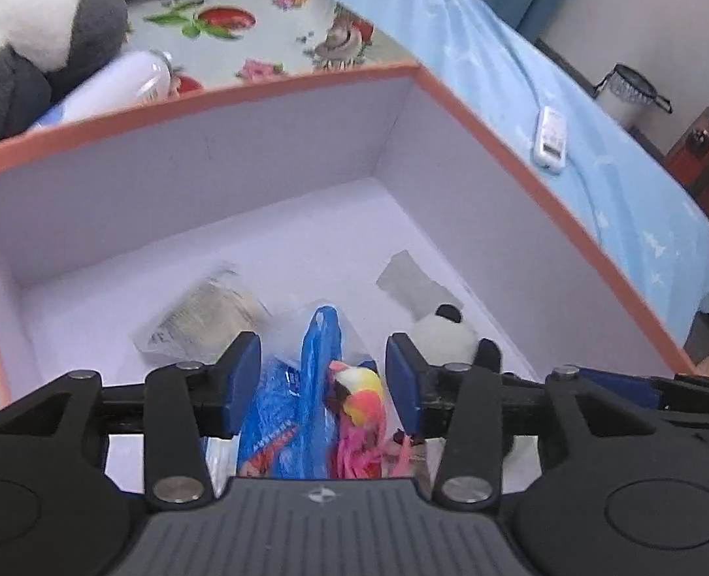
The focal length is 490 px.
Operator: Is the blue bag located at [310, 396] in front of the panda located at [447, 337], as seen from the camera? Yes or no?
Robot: yes
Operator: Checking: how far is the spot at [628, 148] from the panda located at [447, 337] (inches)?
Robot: My estimate is 22.2 in.
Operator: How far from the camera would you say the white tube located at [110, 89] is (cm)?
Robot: Maybe 31.7 cm.
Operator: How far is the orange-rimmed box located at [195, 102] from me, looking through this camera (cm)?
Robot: Roughly 24.6 cm from the viewpoint.
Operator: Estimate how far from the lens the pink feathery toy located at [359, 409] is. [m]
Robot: Roughly 0.240 m.
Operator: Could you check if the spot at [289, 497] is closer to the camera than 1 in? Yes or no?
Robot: no
